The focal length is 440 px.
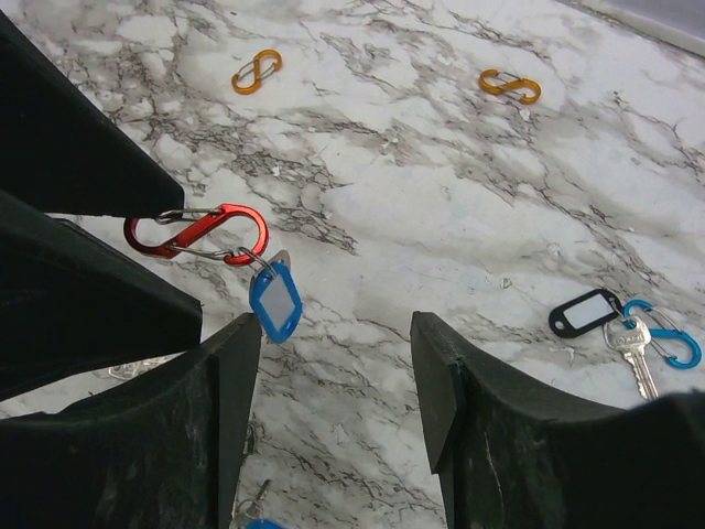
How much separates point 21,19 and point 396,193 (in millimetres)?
389

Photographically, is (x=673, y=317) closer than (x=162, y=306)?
No

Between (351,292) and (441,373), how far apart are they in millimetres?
186

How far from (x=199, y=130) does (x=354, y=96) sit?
12.8 cm

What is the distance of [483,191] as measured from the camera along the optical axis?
0.32m

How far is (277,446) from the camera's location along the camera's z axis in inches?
9.84

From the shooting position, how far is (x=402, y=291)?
11.35 inches

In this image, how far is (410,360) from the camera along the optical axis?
0.885 ft

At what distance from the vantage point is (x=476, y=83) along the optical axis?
1.193 ft

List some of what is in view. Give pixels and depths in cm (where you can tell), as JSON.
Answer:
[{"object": "red carabiner keyring", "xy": [198, 234]}, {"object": "blue-tagged key", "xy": [275, 303], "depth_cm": 17.7}]

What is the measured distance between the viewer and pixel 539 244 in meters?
0.30

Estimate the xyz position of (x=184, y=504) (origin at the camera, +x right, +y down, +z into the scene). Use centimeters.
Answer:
(-3.2, 4.5, 8.1)

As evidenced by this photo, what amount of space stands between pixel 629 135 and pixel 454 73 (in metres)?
0.15

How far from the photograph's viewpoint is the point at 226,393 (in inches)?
4.17

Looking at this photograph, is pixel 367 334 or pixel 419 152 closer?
pixel 367 334

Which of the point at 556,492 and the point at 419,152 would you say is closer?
the point at 556,492

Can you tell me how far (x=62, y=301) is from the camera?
0.286 ft

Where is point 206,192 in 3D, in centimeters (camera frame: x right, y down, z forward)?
(-11.0, -5.5, 32.1)
